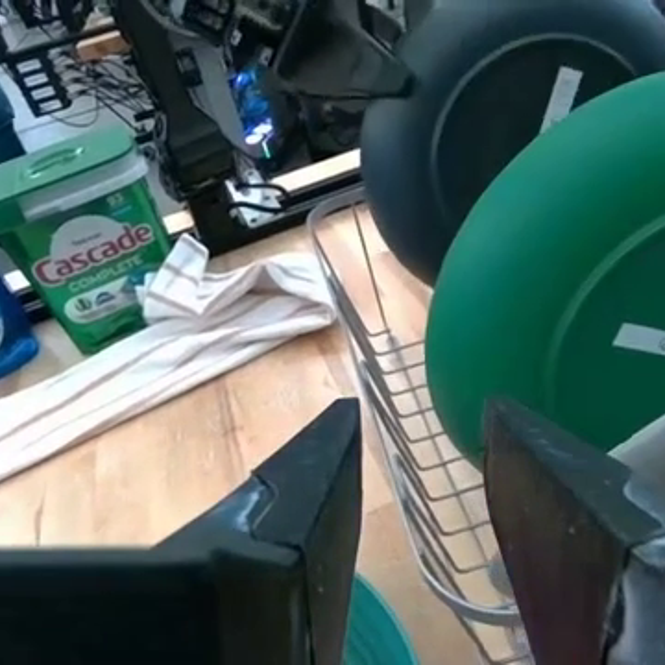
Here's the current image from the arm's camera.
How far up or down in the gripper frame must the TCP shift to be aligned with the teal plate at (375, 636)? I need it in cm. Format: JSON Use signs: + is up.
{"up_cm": -21}
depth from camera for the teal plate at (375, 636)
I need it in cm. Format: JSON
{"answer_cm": 33}
